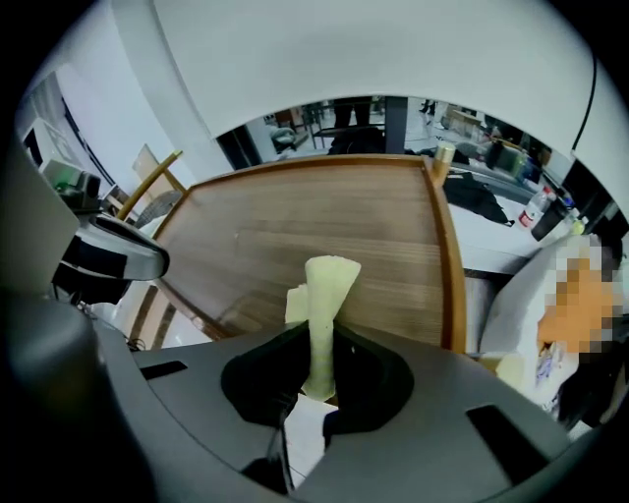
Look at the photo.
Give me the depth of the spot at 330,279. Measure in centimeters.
about 10.7 centimeters
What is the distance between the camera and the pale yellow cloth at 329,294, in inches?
about 4.0 inches
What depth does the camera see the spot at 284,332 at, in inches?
about 3.3 inches
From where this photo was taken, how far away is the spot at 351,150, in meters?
about 0.537 meters
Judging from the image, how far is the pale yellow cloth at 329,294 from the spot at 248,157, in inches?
about 44.5 inches
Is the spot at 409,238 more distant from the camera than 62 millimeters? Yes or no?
yes
